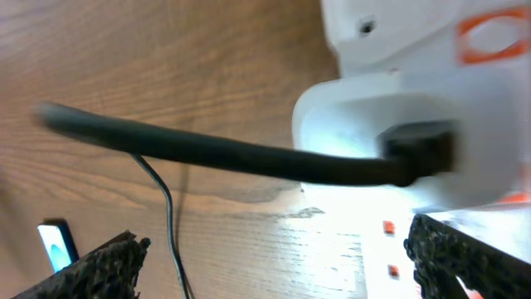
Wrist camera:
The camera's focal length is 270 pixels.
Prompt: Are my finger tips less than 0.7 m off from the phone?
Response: yes

